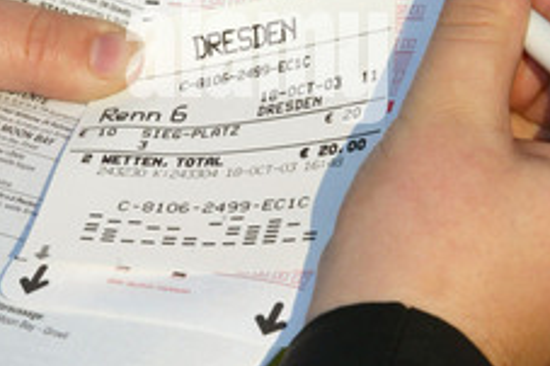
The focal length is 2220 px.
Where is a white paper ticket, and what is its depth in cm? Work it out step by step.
Pixel: (228, 139)
Opposite edges: (25, 260), (388, 23)
Size in the image = sqrt((388 - 25)^2 + (260 - 23)^2) = 434 px
Physical size: about 11.0 cm
Depth = focal length * physical size / size in the image = 2220 * 11.0 / 434 = 56.3 cm
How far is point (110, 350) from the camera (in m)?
0.539
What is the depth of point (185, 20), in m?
0.582
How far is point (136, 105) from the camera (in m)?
0.579
